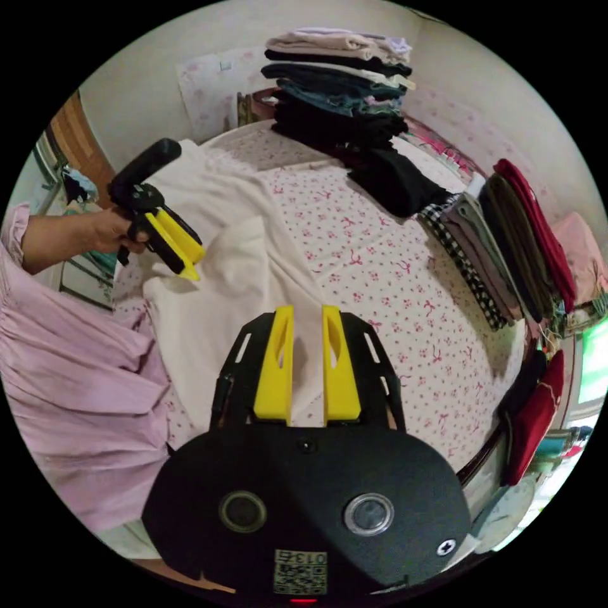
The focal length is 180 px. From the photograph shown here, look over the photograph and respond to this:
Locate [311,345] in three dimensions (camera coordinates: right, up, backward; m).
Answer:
(0.012, -0.068, -0.327)

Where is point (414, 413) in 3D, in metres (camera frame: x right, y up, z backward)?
(0.240, -0.231, -0.308)

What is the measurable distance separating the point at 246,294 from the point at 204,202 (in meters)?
0.323

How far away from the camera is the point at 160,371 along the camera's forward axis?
0.941 ft

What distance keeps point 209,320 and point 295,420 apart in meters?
0.251

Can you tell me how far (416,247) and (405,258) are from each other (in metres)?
0.070

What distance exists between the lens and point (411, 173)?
1.392 feet

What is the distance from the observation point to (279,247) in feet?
1.203

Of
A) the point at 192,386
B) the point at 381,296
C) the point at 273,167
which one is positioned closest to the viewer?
the point at 192,386

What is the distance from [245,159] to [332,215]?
1.339 ft

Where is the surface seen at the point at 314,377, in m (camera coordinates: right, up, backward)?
(0.016, -0.127, -0.317)

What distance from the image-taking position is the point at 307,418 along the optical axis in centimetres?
29.3

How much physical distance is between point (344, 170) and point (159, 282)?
0.648 m

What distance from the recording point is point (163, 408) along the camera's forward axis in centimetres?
26.8

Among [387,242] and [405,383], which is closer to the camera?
[405,383]

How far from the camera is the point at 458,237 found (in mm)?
384

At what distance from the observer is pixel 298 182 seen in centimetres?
46.1

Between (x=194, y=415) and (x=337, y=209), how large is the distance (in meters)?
0.595

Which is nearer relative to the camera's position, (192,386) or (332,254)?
(192,386)

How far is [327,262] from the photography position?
1.274 ft

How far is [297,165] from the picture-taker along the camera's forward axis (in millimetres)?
484

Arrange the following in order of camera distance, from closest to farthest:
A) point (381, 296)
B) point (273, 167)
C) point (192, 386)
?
point (192, 386) < point (381, 296) < point (273, 167)

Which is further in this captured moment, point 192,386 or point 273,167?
point 273,167
